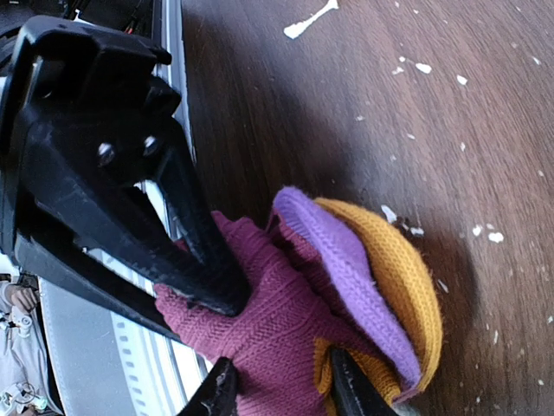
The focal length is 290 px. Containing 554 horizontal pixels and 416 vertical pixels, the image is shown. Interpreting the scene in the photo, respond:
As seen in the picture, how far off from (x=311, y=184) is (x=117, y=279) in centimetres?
8.3

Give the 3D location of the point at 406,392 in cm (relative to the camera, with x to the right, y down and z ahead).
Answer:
(3.9, 5.8, 7.3)

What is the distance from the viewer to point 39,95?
0.204 feet

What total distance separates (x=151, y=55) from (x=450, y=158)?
4.42 inches

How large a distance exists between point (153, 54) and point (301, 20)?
0.252 ft

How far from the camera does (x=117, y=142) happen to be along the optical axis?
7.7 cm

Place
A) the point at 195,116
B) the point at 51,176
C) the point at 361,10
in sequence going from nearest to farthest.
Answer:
the point at 51,176
the point at 361,10
the point at 195,116

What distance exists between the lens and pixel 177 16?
201 millimetres

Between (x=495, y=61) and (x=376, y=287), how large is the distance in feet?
0.298

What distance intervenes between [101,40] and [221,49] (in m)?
0.103

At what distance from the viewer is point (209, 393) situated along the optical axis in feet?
0.214

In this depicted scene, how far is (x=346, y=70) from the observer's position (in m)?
0.113

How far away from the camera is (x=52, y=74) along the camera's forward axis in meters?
0.062

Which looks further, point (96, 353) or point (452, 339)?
point (96, 353)

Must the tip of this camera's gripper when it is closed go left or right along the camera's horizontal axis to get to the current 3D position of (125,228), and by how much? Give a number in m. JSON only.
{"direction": "left", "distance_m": 0.042}

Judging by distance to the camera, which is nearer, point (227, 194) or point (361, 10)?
point (361, 10)

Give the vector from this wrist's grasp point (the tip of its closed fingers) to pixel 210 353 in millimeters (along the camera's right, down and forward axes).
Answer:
(-24, -8, -9)

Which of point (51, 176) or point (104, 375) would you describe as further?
point (104, 375)

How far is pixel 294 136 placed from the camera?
0.125 m

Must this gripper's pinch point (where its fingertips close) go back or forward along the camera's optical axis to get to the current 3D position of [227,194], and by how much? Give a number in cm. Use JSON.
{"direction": "forward", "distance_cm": 5.3}

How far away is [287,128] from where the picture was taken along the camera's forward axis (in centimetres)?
12.7

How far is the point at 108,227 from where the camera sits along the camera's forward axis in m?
0.068

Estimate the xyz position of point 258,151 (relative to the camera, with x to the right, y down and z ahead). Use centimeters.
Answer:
(-1.1, -2.6, 13.6)

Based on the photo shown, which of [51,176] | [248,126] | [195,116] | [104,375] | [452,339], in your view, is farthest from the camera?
[104,375]

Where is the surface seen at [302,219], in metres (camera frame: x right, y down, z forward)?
(0.007, 0.004, 0.089)

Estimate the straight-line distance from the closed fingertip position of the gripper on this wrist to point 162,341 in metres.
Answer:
0.115

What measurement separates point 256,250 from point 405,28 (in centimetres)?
10.5
